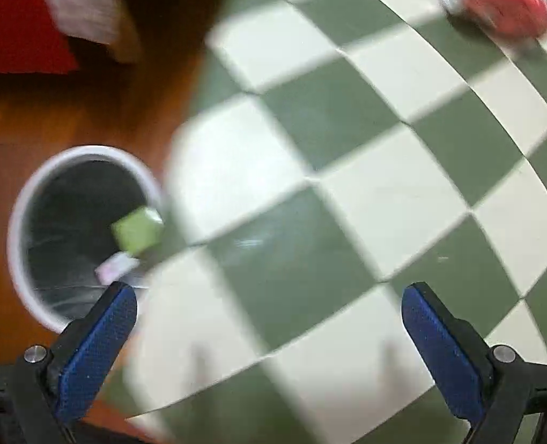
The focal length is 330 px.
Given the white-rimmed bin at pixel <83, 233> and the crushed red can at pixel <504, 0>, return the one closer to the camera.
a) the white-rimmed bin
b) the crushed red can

b) the crushed red can

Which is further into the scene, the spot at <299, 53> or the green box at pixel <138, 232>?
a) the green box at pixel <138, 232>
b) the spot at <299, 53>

a) the green box at pixel <138, 232>

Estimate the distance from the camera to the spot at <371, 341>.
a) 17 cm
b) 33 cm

a) 17 cm

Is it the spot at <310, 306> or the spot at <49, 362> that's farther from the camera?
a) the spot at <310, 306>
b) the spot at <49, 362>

a) the spot at <310, 306>

